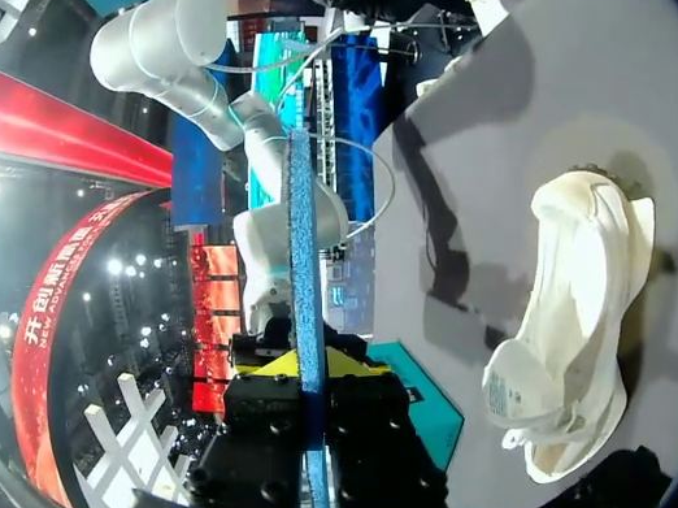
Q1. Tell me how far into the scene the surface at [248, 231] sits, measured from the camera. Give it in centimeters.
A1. About 38 cm

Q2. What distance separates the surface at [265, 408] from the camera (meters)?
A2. About 0.07 m

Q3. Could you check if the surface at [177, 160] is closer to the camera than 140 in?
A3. Yes

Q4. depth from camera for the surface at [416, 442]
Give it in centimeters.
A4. About 6 cm

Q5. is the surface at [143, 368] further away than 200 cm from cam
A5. Yes

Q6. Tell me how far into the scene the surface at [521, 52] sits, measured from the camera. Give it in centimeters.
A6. About 21 cm

